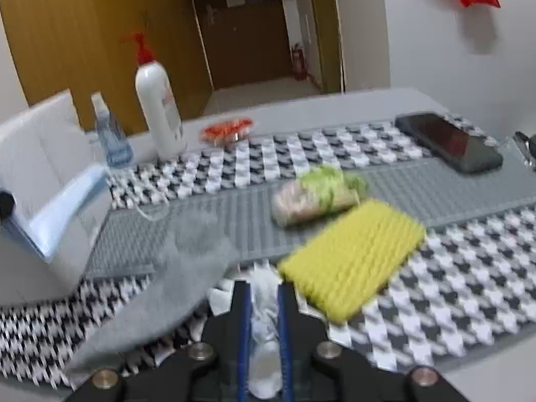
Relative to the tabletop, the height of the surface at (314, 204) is 0.02 m.
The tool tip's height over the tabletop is 0.08 m.
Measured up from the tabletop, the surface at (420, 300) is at 0.00 m.
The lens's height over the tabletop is 0.18 m.
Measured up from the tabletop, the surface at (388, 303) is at 0.00 m.
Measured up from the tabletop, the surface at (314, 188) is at 0.03 m.
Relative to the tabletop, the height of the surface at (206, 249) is 0.02 m.
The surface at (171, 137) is 0.03 m above the tabletop.
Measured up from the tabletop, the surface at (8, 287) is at 0.03 m.
